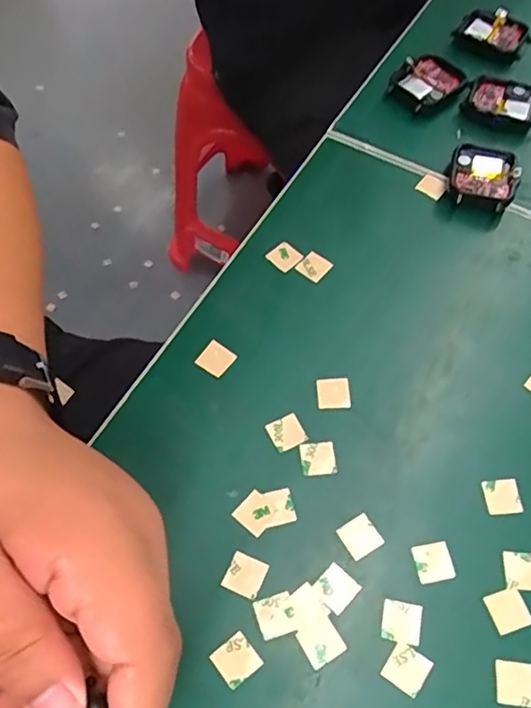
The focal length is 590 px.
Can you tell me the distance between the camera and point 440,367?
291 millimetres

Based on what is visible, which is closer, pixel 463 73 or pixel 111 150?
pixel 463 73

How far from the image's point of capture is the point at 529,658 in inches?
8.85

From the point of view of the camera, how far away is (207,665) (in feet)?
0.730

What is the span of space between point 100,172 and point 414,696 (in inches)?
54.97

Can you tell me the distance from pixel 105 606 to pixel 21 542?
0.031 m

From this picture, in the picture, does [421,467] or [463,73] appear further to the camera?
[463,73]

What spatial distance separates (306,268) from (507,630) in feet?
0.650

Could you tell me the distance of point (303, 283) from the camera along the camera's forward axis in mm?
320

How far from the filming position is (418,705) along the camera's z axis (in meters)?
0.215

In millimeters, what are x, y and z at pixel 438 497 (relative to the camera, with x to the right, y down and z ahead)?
(78, 65, 260)

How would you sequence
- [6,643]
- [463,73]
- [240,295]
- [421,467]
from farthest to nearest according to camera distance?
[463,73]
[240,295]
[421,467]
[6,643]

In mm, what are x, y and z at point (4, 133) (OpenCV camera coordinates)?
(-151, -127, 353)

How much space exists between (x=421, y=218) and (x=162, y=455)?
0.203 meters

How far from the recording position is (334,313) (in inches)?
12.25

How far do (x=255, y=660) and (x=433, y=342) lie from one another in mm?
171

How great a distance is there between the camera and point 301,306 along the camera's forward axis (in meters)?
0.313

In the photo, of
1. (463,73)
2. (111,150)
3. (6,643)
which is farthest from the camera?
(111,150)

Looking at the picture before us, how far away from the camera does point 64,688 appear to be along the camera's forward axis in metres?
0.170

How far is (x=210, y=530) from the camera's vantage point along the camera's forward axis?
0.249 metres

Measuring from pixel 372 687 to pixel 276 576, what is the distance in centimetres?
5.6

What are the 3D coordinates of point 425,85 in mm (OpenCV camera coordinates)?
(102, -170, 387)

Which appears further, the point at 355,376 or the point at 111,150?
the point at 111,150
